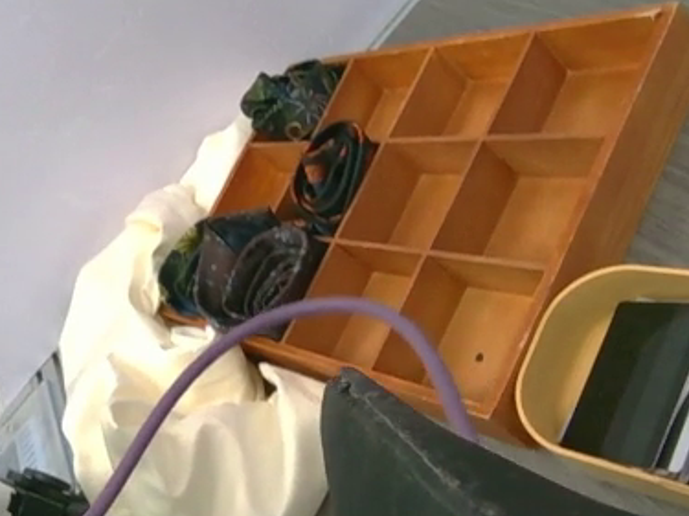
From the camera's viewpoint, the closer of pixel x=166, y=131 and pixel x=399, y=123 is pixel x=399, y=123.
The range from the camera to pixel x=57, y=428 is 76 centimeters.
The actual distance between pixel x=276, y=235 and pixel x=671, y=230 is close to 25 centimeters.
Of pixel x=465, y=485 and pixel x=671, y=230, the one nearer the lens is pixel x=465, y=485.
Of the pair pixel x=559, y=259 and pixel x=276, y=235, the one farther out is pixel x=276, y=235.
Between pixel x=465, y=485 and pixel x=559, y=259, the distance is 38 centimeters.
